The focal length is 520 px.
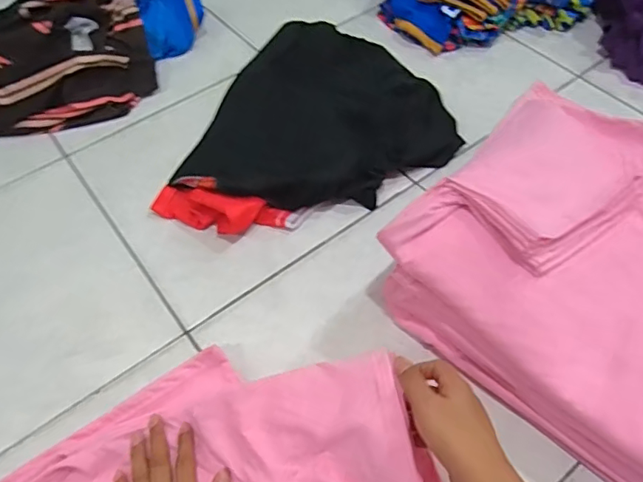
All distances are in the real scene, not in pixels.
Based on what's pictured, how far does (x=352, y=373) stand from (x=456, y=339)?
0.473 ft

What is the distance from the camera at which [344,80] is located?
86.5cm

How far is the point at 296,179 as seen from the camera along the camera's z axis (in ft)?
2.556

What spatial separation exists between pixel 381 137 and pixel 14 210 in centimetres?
56.6

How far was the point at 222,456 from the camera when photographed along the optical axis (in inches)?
21.44

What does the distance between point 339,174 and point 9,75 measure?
0.620 metres

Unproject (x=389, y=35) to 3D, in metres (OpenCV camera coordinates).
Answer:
(0.135, -0.406, 1.028)

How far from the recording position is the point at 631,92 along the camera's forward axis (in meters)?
0.957

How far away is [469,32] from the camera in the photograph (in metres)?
0.984

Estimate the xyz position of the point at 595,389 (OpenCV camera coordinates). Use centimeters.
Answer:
(27.9, 15.2, 52.9)

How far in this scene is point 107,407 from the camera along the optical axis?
59.8 cm

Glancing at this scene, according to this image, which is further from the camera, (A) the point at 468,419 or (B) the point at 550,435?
(B) the point at 550,435

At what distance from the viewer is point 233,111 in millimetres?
863

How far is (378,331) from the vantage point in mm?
661

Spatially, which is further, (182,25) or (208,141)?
(182,25)

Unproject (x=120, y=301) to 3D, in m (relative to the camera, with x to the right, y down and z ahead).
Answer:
(-0.265, 0.081, 0.686)

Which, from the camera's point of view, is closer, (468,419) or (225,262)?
(468,419)

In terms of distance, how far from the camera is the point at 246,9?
115.1 centimetres

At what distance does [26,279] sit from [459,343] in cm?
56.7

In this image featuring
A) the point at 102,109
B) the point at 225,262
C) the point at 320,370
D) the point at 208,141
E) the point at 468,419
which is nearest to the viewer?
the point at 468,419

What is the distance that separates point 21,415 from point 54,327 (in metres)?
0.111

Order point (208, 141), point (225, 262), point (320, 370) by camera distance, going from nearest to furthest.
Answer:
point (320, 370), point (225, 262), point (208, 141)

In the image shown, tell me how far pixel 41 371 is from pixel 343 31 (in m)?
0.768
